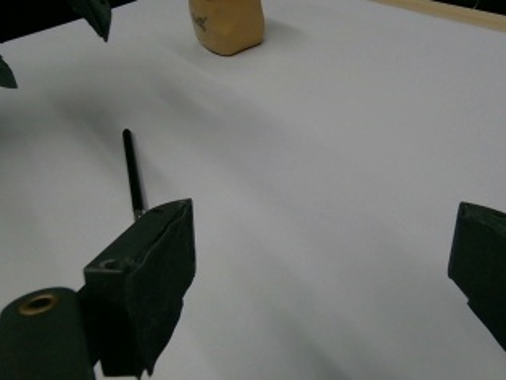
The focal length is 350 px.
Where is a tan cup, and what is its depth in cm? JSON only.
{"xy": [228, 20], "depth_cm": 35.2}
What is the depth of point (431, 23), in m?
0.38
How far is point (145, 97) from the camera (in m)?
0.34
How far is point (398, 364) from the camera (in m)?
0.15
